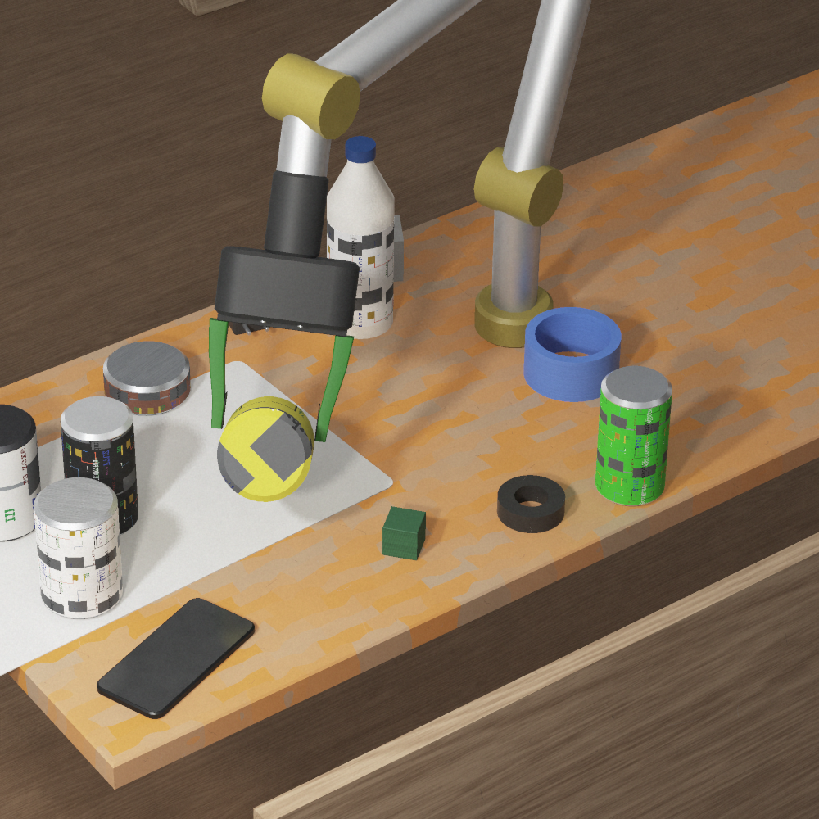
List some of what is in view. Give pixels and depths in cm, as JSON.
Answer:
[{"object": "can", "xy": [79, 548], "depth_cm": 264.1}]

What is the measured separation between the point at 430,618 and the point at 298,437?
20.2cm

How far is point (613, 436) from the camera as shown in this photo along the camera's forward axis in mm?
2790

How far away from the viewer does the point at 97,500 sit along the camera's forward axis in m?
2.65

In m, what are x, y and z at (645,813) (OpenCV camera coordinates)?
(0.205, 0.350, 2.601)

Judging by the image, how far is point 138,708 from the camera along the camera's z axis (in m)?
2.59

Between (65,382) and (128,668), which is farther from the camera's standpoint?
(65,382)

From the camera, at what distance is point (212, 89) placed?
16.780 ft

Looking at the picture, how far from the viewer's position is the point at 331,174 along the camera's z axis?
16.084 ft

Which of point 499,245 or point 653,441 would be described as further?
point 499,245

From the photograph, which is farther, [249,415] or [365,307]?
[365,307]

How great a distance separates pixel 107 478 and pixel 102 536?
0.350 ft

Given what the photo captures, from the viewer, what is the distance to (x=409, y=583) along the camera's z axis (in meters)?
2.74

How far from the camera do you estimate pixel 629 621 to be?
4020 mm

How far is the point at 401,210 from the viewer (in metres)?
4.82

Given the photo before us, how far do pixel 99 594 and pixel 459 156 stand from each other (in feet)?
7.79

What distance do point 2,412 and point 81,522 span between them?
0.18m

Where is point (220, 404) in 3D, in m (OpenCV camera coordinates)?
(-0.172, -0.004, 2.742)
